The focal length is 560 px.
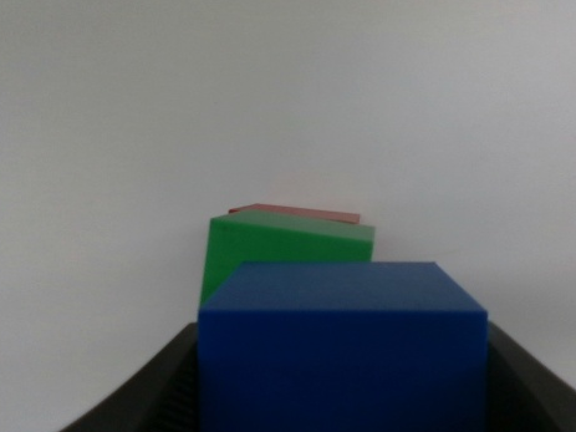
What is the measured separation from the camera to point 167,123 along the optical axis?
0.869 ft

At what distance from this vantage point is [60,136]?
26.9cm

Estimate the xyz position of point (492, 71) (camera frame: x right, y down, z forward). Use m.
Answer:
(0.092, -0.065, 0.250)

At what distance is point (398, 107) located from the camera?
0.254 m

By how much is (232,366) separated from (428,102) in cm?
18.3

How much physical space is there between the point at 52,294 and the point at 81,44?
118 mm

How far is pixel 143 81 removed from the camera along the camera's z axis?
0.266 m

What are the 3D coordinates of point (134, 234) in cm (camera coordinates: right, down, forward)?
(-7.1, 0.9, 26.9)

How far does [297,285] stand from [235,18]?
0.572 ft

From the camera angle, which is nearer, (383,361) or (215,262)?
(383,361)

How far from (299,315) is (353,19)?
190 millimetres

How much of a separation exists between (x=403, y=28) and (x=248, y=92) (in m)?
0.077

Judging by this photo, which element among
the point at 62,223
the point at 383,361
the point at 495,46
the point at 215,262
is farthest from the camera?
the point at 62,223

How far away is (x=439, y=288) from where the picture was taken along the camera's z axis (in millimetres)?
127

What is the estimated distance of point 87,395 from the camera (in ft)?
0.907

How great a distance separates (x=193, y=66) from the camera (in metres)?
0.264

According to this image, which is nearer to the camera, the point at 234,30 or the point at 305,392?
the point at 305,392

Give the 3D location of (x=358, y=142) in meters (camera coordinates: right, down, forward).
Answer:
(0.033, -0.034, 0.257)

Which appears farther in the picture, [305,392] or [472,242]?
[472,242]

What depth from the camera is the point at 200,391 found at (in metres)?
0.107

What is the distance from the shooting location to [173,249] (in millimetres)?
268

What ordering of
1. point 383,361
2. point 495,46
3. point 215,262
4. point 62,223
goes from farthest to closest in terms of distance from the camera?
1. point 62,223
2. point 495,46
3. point 215,262
4. point 383,361

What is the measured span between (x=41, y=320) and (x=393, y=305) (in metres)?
0.218
